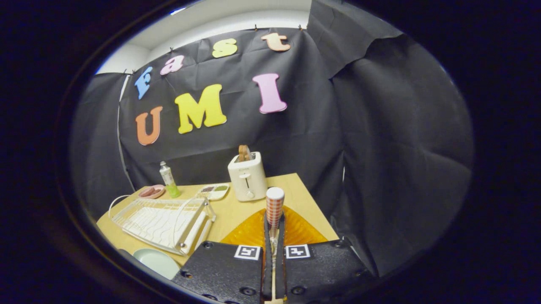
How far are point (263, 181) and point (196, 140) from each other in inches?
21.98

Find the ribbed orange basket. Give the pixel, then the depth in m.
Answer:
[247, 232], 0.090 m

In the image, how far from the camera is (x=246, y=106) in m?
0.757

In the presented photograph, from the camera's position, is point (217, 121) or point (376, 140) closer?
point (376, 140)

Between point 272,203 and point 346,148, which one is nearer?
point 272,203

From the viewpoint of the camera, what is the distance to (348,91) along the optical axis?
588mm

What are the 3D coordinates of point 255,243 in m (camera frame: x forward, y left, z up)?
(0.075, 0.013, -0.070)

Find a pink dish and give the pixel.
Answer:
[151,192]

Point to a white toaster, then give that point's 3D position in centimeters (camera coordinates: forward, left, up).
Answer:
(247, 175), at (45.9, 9.3, -7.6)

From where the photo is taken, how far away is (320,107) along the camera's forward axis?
2.554ft

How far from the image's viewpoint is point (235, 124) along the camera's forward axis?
76.8 cm

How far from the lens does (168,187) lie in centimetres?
52.8

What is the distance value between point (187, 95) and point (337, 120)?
1.015 metres

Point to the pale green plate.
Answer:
(158, 261)

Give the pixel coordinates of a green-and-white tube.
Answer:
(168, 179)

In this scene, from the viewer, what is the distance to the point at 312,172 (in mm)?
861

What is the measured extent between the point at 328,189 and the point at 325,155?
0.959ft

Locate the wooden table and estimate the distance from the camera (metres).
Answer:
(298, 190), 0.520 metres

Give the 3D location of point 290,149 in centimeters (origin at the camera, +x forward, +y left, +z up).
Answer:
(83.6, -9.9, 4.5)

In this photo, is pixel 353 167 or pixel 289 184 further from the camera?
pixel 353 167

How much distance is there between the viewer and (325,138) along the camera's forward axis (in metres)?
0.813

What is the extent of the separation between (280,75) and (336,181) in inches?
35.62

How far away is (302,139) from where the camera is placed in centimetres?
83.2
